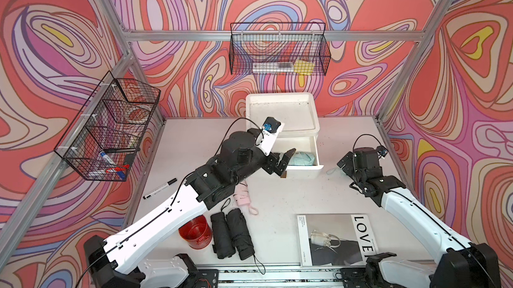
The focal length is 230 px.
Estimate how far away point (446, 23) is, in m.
0.830
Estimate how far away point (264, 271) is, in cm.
74.3
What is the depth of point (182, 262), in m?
0.652
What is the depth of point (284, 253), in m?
0.807
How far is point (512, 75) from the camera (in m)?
0.605
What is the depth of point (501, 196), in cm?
63.6
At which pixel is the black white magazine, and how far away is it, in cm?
(323, 240), 79.6 cm
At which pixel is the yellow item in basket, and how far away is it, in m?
(303, 67), 0.924 m
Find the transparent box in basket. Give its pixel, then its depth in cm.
(279, 67), 83.8 cm
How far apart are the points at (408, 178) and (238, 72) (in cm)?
91.3
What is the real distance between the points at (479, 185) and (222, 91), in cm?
104.2
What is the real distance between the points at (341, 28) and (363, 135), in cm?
49.3
